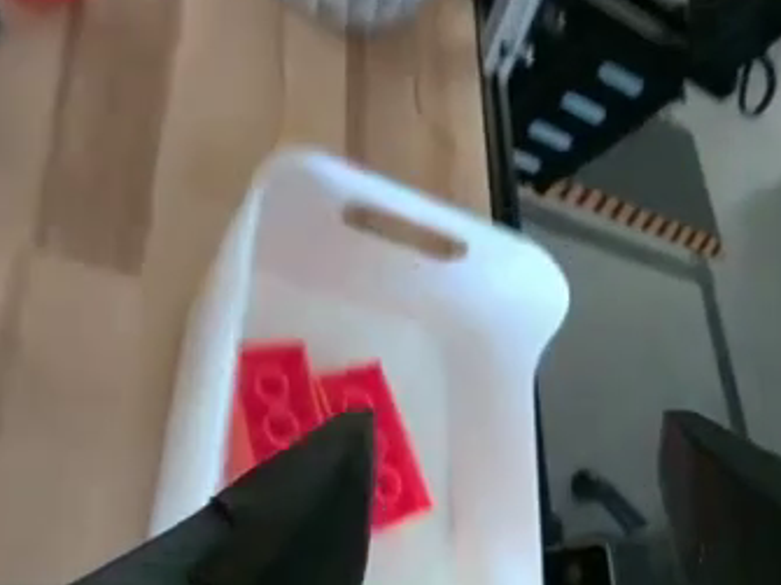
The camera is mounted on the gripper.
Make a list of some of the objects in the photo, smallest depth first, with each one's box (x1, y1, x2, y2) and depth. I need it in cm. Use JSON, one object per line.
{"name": "red plastic block", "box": [235, 343, 326, 464], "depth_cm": 26.4}
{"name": "black plastic object", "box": [571, 468, 648, 536], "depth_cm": 159.2}

